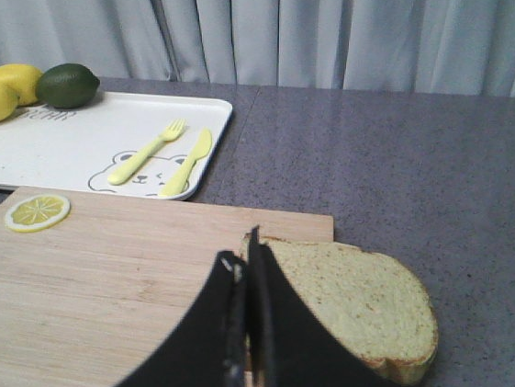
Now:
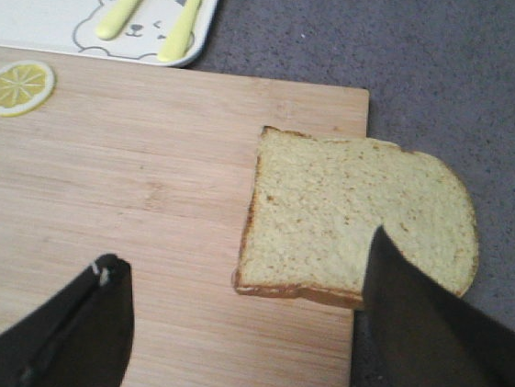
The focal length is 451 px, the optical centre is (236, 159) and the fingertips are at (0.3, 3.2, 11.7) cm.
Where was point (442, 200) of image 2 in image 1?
[400, 288]
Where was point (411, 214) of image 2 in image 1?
[375, 297]
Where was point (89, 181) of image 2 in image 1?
[90, 279]
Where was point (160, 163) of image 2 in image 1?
[155, 265]
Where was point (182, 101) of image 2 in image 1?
[177, 222]
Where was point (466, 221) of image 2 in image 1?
[423, 304]
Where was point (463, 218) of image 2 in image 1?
[419, 301]
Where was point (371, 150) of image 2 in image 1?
[336, 250]
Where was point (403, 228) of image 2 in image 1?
[368, 307]
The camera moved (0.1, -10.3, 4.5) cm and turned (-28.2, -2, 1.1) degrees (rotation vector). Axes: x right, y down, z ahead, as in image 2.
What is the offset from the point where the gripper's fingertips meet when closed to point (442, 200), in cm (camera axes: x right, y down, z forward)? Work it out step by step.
In image 1: (400, 288)
Lens distortion: small
Corrected for the turn = (400, 288) rotated by (28.2, 2, -1.1) degrees = (416, 58)
Disparity in y = 58 - 200 = -142 px
Pixels from centre = 58 - 159 = -101 px
Depth = (focal length * move down - pixels from centre * move ahead) / disparity = (451 * (-10.3) - (-101) * 4.5) / (-142) = (-4645.3 - (-454.5)) / (-142) = -4190.8 / (-142) = 29.5 cm
Right of the camera = (x - centre x) * depth / focal length = (442 - 236) * 29.5 / 451 = 13.5 cm
Down from the camera = (y - centre y) * depth / focal length = (200 - 159) * 29.5 / 451 = 2.7 cm
From the fingertips = (right, down, depth) - fingertips = (13.5, 2.7, 29.5) - (0.3, 3.2, 11.7) = (13.2, -0.5, 17.8) cm
Would closing now pinch that exact spot? no
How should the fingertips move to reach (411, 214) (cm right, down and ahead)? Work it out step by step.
In image 1: (375, 297)
Lens distortion: small
Corrected for the turn = (375, 297) rotated by (28.2, 2, -1.1) degrees = (390, 67)
Disparity in y = 67 - 214 = -147 px
Pixels from centre = 67 - 159 = -92 px
Depth = (focal length * move down - pixels from centre * move ahead) / disparity = (451 * (-10.3) - (-92) * 4.5) / (-147) = (-4645.3 - (-414)) / (-147) = -4231.3 / (-147) = 28.8 cm
Right of the camera = (x - centre x) * depth / focal length = (411 - 236) * 28.8 / 451 = 11.2 cm
Down from the camera = (y - centre y) * depth / focal length = (214 - 159) * 28.8 / 451 = 3.5 cm
From the fingertips = (right, down, depth) - fingertips = (11.2, 3.5, 28.8) - (0.3, 3.2, 11.7) = (10.9, 0.3, 17.1) cm
Would closing now pinch that exact spot? no
